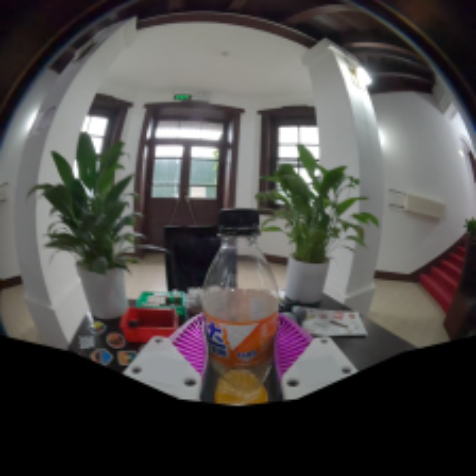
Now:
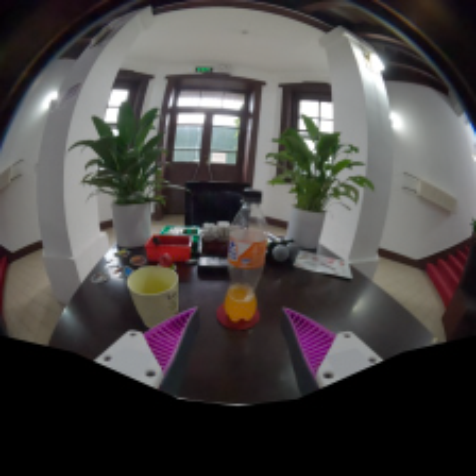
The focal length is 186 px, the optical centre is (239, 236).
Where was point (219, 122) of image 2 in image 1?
[198, 154]
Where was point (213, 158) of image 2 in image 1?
[192, 193]
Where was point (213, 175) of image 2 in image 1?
[193, 211]
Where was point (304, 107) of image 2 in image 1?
[284, 133]
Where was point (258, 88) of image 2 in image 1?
[236, 116]
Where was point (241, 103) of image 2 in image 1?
[219, 133]
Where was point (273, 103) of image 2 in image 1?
[252, 131]
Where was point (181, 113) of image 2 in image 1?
[160, 145]
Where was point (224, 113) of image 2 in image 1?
[202, 145]
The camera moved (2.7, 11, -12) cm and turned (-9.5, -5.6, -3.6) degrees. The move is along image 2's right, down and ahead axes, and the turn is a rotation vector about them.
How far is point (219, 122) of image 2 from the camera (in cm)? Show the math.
In image 1: (198, 154)
Lens distortion: too large to triangulate
Estimated depth ≈ 326.7 cm
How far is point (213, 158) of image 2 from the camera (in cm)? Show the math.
In image 1: (192, 193)
Lens distortion: too large to triangulate
Estimated depth ≈ 351.6 cm
